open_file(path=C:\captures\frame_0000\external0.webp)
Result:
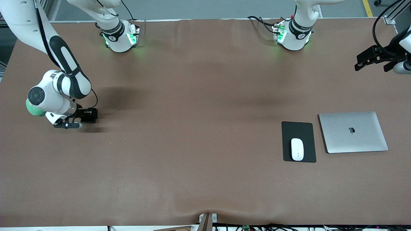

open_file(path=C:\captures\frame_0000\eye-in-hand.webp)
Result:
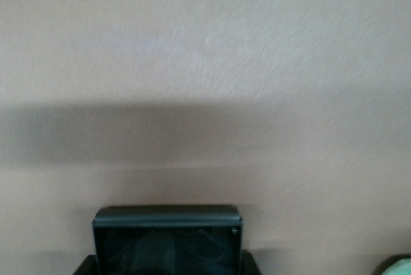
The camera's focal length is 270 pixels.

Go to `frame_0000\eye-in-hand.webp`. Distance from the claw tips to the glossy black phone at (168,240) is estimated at 4.6 cm.
